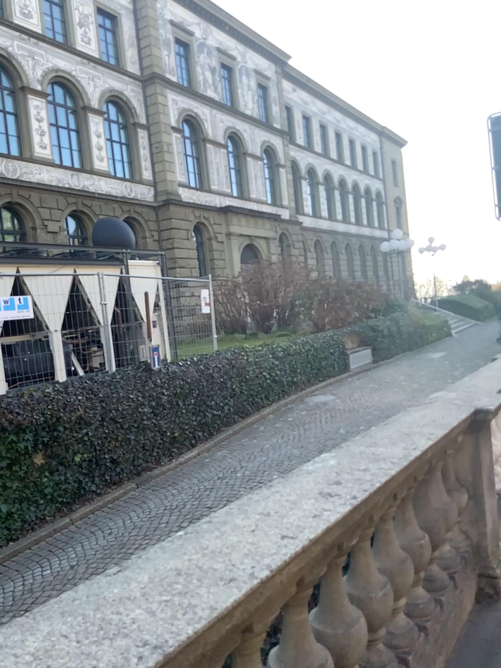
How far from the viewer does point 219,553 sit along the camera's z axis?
1.18m

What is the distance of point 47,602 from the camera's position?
100cm

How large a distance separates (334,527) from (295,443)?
0.87 meters

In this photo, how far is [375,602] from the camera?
1.92 m

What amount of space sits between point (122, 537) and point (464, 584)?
2162 mm

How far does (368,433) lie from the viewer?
2.33 metres

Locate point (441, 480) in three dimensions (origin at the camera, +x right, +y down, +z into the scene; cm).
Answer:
(95, 76, 272)

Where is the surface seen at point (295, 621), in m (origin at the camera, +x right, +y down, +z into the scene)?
(0.13, 0.83, 1.55)

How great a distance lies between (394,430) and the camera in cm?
234

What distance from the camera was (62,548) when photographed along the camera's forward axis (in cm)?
128

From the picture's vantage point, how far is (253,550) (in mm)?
1198

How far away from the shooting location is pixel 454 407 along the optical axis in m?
2.79

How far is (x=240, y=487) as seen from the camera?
1657 millimetres

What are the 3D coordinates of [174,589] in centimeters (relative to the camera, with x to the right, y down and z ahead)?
(-14, 49, 103)

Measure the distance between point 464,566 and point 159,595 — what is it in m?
2.51
